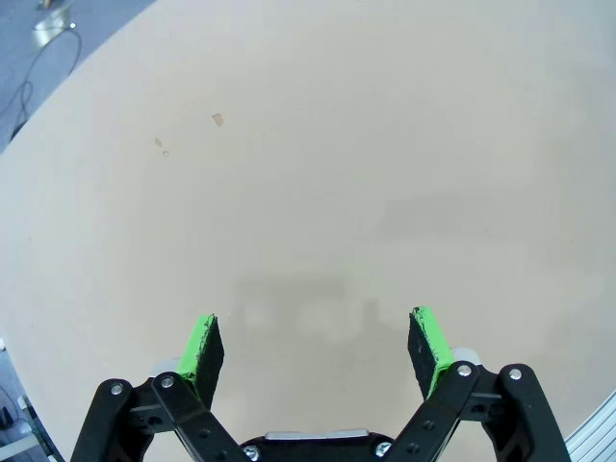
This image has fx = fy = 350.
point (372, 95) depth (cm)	25.4
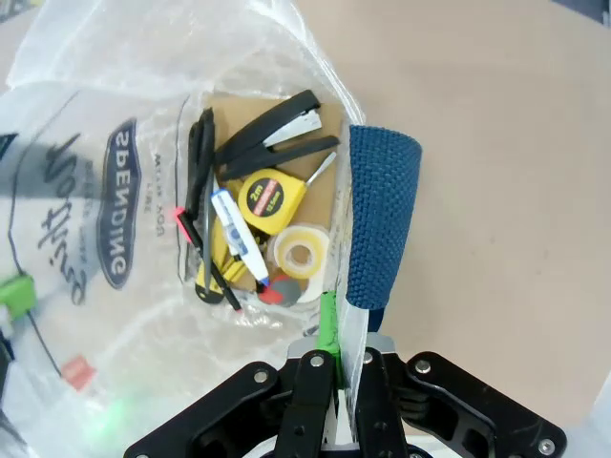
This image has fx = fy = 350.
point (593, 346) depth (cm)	36.4
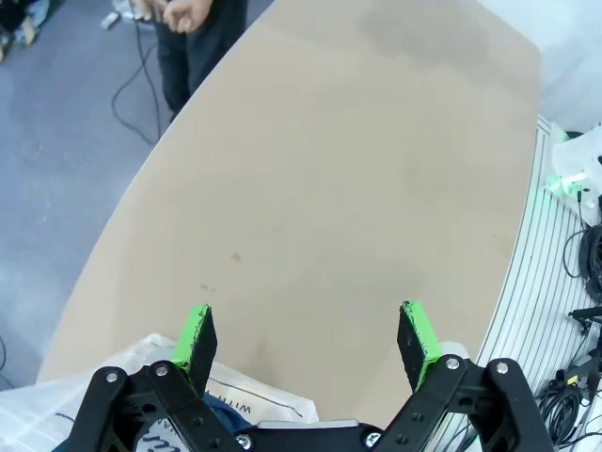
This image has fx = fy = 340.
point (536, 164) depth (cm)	74.5
